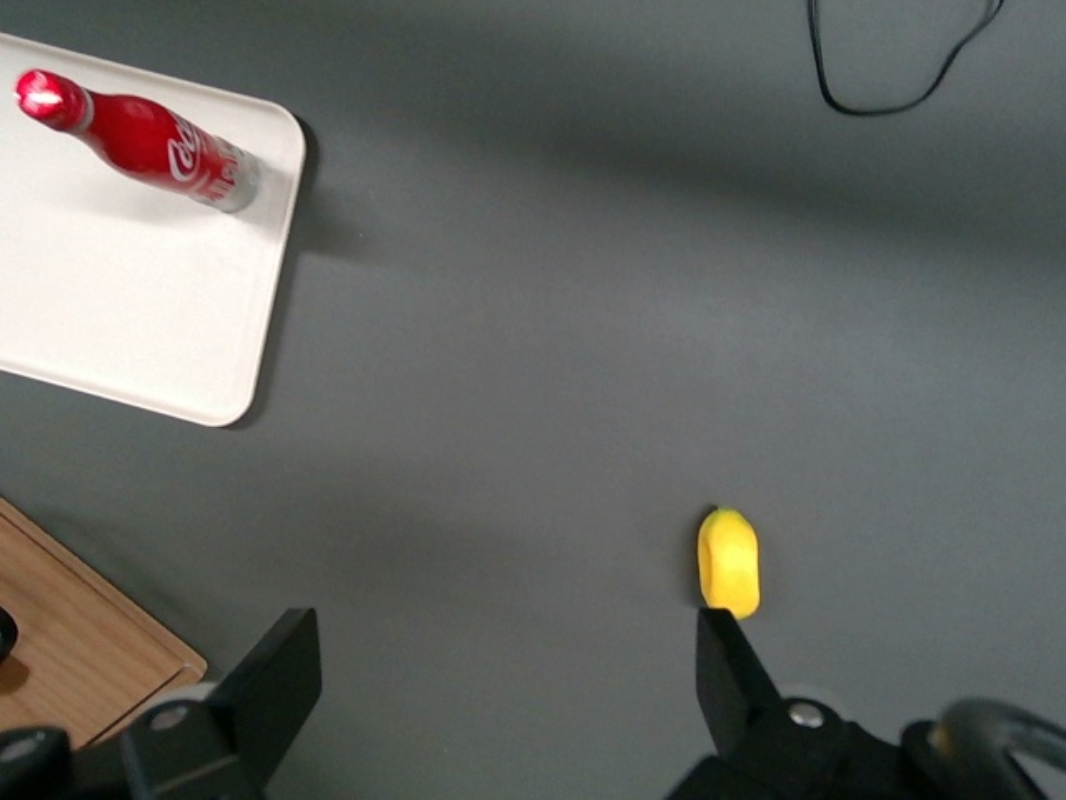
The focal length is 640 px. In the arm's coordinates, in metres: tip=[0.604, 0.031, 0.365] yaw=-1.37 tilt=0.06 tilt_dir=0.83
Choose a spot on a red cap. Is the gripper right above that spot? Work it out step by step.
Red cap: pixel (50, 99)
Spot straight below the gripper: (548, 429)
Error right in the picture ≈ -0.257 m
Error up in the picture ≈ 0.205 m
Picture right, in the arm's axes = (cos(yaw), sin(yaw)) = (cos(-1.37), sin(-1.37)) = (0.199, -0.980)
Picture up, in the arm's axes = (-sin(yaw), cos(yaw)) = (0.980, 0.199)
Move = error right × picture right + error up × picture up = -0.257 × (0.199, -0.980) + 0.205 × (0.980, 0.199) = (0.150, 0.293) m
Target = tip + move = (0.604, 0.031) + (0.150, 0.293) = (0.754, 0.324) m
Length of the move = √(0.150² + 0.293²) = 0.329 m
Lined up (within 0.02 m)? 0.329 ≥ 0.02, so no
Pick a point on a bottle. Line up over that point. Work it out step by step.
Bottle: pixel (154, 145)
Spot straight below the gripper: (548, 429)
Error right in the picture ≈ -0.242 m
Error up in the picture ≈ 0.199 m
Picture right, in the arm's axes = (cos(yaw), sin(yaw)) = (cos(-1.37), sin(-1.37)) = (0.199, -0.980)
Picture up, in the arm's axes = (-sin(yaw), cos(yaw)) = (0.980, 0.199)
Move = error right × picture right + error up × picture up = -0.242 × (0.199, -0.980) + 0.199 × (0.980, 0.199) = (0.147, 0.277) m
Target = tip + move = (0.604, 0.031) + (0.147, 0.277) = (0.751, 0.308) m
Length of the move = √(0.147² + 0.277²) = 0.314 m
Lined up before moving (within 0.02 m)? 0.314 ≥ 0.02, so no
